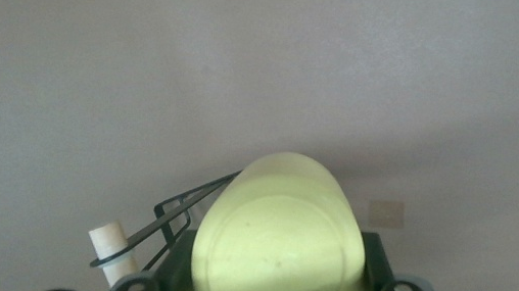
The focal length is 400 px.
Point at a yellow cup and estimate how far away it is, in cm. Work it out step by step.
Position in the image: (278, 263)
Endpoints: (192, 251), (364, 251)
Size in the image = 364 − 192 = 172 px
Actual size ≈ 5.3 cm
Depth = focal length × actual size / size in the image = 400 × 5.3 / 172 = 12.3 cm
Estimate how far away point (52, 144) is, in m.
0.368
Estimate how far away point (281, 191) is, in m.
0.119
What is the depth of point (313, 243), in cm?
11.8
